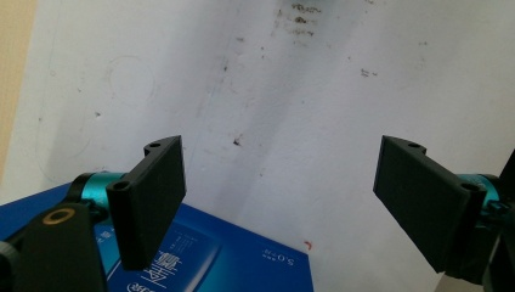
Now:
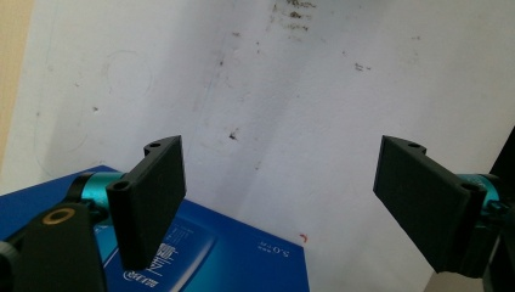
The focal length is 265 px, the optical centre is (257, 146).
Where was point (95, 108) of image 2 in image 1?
[97, 114]
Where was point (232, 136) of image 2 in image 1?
[236, 142]
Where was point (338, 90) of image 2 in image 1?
[343, 96]
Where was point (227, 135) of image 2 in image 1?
[231, 141]
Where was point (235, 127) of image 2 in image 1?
[239, 133]
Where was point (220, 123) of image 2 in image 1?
[224, 129]
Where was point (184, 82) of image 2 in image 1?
[187, 87]
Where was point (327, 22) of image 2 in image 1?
[332, 27]
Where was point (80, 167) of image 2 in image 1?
[83, 173]
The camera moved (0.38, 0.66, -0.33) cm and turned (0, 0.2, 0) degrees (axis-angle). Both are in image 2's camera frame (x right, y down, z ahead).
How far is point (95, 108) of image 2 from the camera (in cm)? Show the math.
In image 1: (97, 114)
Lens distortion: small
With the camera's turn undone = (97, 114) rotated by (0, -0.2, 0) degrees = (96, 114)
Shift in y = 114 − 108 = 6 px, too small to triangulate
Depth ≈ 29.1 cm
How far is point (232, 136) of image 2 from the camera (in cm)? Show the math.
In image 1: (236, 142)
Lens distortion: small
With the camera's turn undone = (236, 142) rotated by (0, -0.2, 0) degrees = (235, 142)
Shift in y = 142 − 136 = 6 px, too small to triangulate
Depth ≈ 28.2 cm
